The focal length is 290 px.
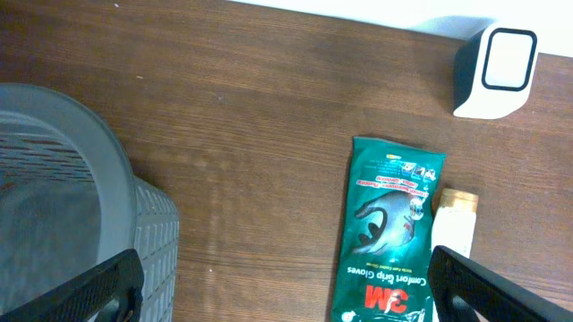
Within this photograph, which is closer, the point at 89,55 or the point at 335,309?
the point at 335,309

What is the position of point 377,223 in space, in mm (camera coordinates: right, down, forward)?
(131, 90, 424)

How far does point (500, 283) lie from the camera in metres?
0.069

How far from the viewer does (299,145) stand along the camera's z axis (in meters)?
0.452

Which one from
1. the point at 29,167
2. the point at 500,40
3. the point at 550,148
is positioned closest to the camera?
the point at 29,167

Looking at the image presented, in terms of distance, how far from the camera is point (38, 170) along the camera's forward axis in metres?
0.323

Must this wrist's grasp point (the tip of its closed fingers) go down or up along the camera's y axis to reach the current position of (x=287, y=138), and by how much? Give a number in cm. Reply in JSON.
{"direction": "up", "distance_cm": 7.0}

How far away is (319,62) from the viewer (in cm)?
47.7

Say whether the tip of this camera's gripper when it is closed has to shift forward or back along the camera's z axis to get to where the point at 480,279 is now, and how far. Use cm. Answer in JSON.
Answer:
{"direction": "back", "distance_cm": 2.2}

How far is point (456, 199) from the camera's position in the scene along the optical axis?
1.365ft

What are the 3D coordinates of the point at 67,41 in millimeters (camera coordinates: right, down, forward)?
(-342, -187, 448)

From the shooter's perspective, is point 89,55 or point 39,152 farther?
point 89,55

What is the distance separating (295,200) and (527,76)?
387 millimetres

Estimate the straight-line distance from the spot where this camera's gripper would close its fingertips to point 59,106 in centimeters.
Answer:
14.9

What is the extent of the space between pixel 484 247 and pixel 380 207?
7.35 inches

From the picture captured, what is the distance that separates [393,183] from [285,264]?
0.199 metres

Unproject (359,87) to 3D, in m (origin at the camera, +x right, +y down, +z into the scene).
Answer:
(0.118, -0.122, 0.476)

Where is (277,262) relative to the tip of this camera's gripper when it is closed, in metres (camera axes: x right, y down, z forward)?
(-0.014, 0.113, 0.327)

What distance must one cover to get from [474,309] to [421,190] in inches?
15.36

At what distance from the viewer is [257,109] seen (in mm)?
456

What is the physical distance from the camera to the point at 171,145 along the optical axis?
1.429 feet

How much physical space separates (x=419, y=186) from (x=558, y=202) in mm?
252

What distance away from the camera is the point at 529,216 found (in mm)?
465

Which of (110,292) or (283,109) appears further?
(283,109)

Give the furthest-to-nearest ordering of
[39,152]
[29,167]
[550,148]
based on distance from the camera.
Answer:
[550,148], [29,167], [39,152]

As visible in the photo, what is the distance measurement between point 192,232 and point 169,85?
22.7cm

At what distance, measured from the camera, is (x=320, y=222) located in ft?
1.431
